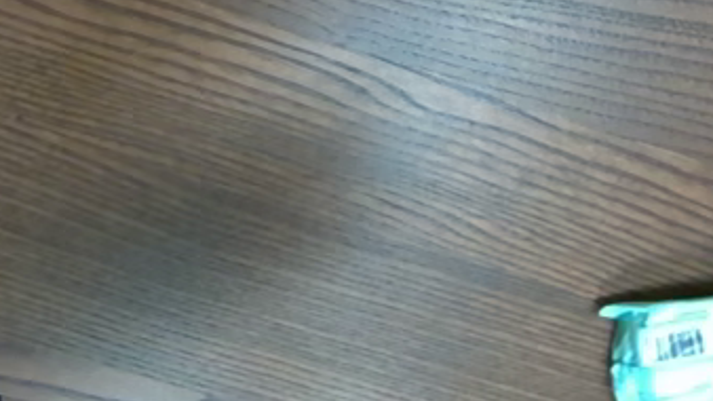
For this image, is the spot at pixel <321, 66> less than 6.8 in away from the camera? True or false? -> false
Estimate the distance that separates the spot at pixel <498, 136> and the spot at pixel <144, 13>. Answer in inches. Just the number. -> 6.2
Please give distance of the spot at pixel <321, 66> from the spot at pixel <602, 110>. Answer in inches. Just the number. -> 4.9
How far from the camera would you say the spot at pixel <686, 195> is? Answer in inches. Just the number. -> 12.3
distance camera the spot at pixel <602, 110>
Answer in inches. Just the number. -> 11.8
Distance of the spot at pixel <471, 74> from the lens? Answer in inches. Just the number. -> 11.4
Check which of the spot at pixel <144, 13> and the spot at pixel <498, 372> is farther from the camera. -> spot at pixel <498, 372>
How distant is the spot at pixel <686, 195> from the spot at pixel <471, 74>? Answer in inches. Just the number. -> 4.5
